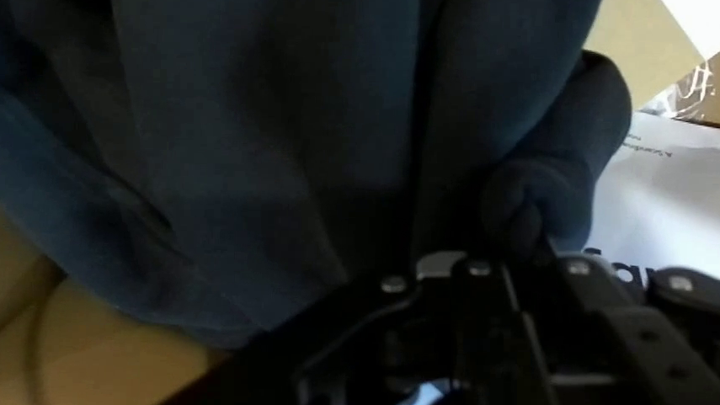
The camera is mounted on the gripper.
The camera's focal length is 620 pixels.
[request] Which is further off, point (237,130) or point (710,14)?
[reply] point (710,14)
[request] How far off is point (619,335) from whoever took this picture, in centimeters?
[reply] 9.8
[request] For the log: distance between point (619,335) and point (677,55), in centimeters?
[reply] 30.0
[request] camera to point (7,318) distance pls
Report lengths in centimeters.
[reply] 29.7
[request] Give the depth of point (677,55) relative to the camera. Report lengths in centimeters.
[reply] 34.2
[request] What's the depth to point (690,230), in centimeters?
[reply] 29.8
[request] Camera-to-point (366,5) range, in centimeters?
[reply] 14.5
